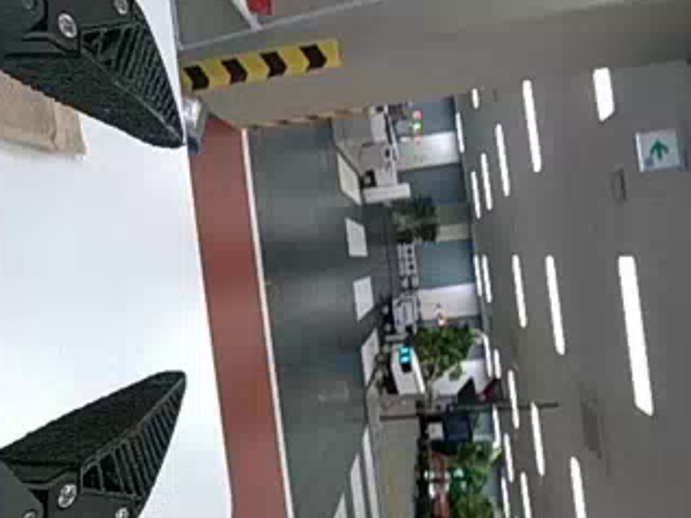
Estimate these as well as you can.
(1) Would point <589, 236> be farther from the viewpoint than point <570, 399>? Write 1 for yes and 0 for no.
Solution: 0
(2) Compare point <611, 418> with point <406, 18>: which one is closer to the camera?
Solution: Point <406, 18>
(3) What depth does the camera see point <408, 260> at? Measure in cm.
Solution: Approx. 1409 cm
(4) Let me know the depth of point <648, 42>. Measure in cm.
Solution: Approx. 229 cm
